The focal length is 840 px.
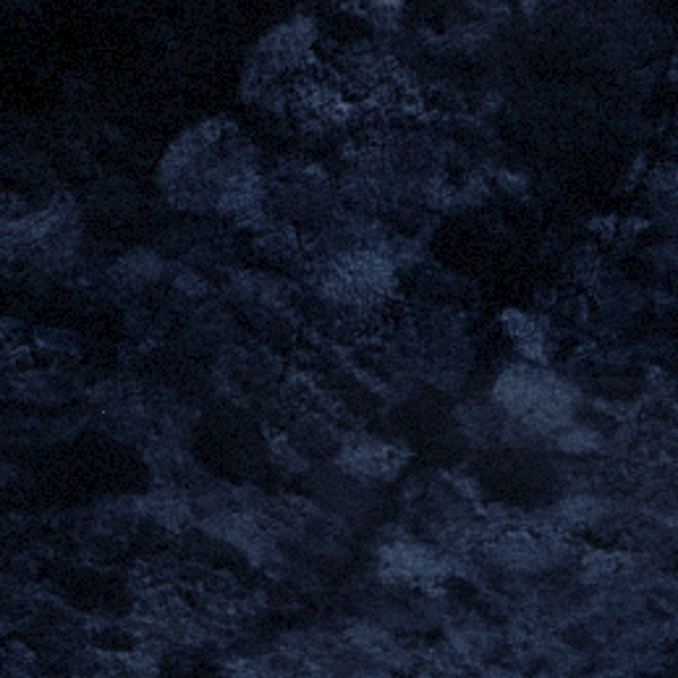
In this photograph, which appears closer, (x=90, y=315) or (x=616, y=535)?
(x=90, y=315)

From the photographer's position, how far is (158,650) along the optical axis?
1.71m

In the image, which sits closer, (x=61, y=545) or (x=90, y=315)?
(x=90, y=315)

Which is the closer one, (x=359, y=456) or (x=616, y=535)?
(x=359, y=456)

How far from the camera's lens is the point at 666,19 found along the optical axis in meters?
1.56

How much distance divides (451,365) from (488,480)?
0.26m

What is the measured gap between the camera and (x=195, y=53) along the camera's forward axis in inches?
51.9

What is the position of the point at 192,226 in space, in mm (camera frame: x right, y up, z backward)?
(-264, 191, -1512)

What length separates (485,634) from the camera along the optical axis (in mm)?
1835

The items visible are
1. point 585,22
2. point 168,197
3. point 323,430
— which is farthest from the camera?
point 323,430

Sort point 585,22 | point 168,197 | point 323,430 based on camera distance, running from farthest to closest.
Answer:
point 323,430
point 585,22
point 168,197

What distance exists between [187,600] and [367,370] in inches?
23.9

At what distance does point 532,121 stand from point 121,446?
2.94 feet

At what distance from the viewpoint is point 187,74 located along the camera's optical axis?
4.36 ft

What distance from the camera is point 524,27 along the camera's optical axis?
4.99ft

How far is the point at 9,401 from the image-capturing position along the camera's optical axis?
54.7 inches

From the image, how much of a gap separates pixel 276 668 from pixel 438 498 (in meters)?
0.52

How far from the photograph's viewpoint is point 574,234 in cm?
163

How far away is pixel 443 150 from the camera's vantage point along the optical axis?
1.55m

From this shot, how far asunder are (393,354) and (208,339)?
34 centimetres

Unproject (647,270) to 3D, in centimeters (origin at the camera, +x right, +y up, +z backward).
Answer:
(52, 10, -167)

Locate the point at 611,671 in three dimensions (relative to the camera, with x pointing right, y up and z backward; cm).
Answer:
(60, -75, -192)

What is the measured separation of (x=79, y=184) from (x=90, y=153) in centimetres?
5
